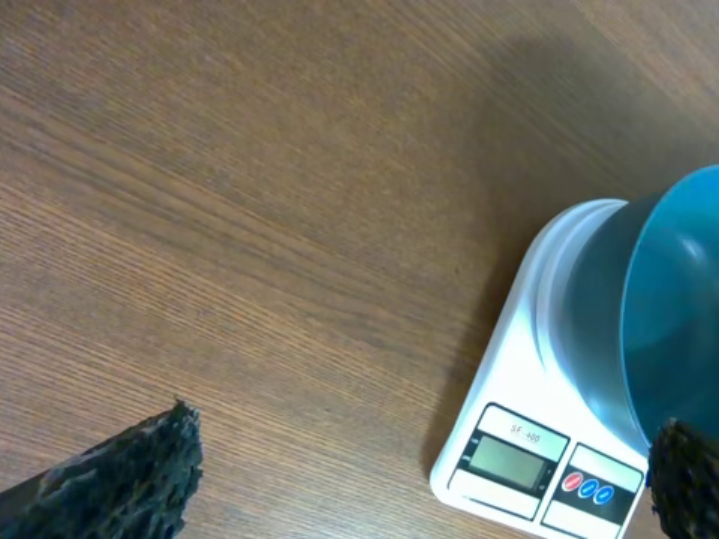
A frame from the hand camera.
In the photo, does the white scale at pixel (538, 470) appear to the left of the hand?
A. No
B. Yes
A
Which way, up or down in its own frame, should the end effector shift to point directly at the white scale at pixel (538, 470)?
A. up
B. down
B
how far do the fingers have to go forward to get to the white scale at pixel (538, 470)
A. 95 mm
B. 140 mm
B
